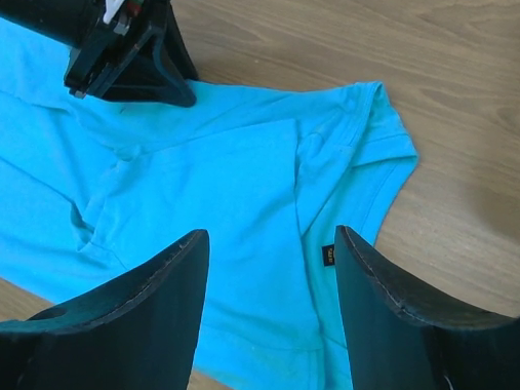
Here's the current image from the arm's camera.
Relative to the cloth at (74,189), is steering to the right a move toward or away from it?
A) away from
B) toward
A) away from
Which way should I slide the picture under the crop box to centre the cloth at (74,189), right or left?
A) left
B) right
B) right
